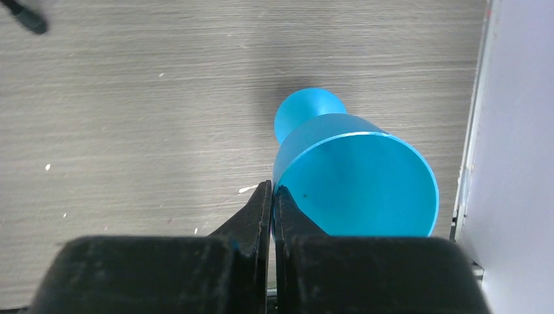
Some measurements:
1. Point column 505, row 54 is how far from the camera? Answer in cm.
35.2
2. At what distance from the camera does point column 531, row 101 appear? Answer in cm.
32.5
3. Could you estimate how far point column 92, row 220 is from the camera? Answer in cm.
34.8
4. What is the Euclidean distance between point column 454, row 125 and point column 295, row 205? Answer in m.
0.336
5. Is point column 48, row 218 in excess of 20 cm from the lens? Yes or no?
Yes
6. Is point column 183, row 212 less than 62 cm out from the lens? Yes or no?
Yes
